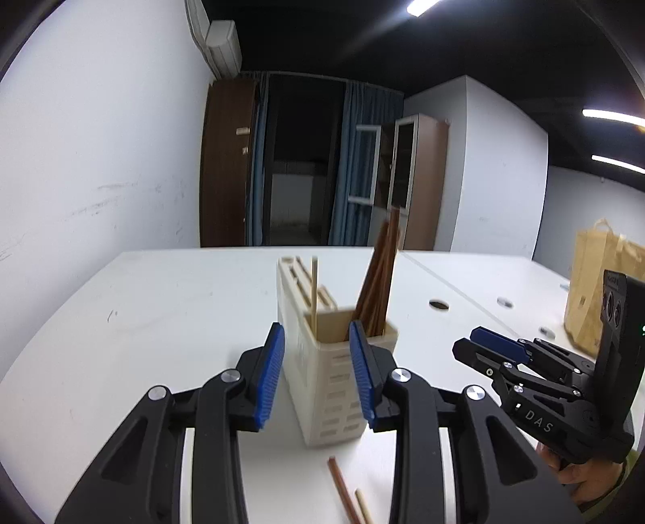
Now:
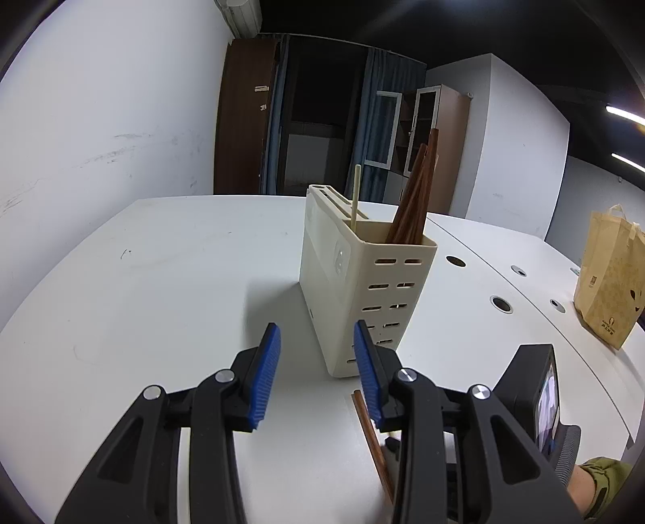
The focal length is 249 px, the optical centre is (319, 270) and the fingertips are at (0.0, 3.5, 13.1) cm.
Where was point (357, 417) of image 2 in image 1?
[332, 483]
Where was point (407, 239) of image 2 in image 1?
[369, 329]
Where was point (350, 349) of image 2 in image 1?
[320, 423]
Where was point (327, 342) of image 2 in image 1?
[302, 414]
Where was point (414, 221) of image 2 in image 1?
[377, 306]
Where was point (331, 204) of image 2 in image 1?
[295, 288]
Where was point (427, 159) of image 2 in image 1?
[389, 237]
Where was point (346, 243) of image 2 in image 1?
[305, 340]
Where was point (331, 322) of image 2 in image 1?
[302, 401]
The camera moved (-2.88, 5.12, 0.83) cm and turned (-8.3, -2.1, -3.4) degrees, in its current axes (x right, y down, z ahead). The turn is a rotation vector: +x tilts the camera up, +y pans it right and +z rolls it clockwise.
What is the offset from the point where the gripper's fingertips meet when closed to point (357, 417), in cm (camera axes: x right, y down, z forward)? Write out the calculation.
Same point in image 1: (332, 483)
Lens distortion: too large to triangulate
Estimated depth ≈ 22.0 cm
Right of the camera ≈ 3.9 cm
Down from the camera ≈ 15.0 cm
From the fingertips = (right, down, depth) - fingertips = (3.9, 15.0, 22.0) - (0.0, 3.5, 13.1) = (3.9, 11.5, 8.9) cm
Between the fingers? no
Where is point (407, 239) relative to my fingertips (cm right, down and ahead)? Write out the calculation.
Same point in image 1: (369, 329)
Lens distortion: small
Without the rotation = (369, 329) rotated by (8.3, 2.1, 3.4) degrees = (375, 295)
Disparity in y = 295 - 239 = 56 px
Pixels from centre = 295 - 270 = 25 px
Depth = (focal length × move down - pixels from centre × move ahead) / disparity = (249 × 5.12 - 25 × 0.83) / 56 = (1274.88 - 20.75) / 56 = 1254.13 / 56 = 22.4 cm
Right of the camera ≈ 8.4 cm
Down from the camera ≈ -2.9 cm
From the fingertips = (right, down, depth) - fingertips = (8.4, -2.9, 22.4) - (0.0, 3.5, 13.1) = (8.4, -6.4, 9.3) cm
Between the fingers? no
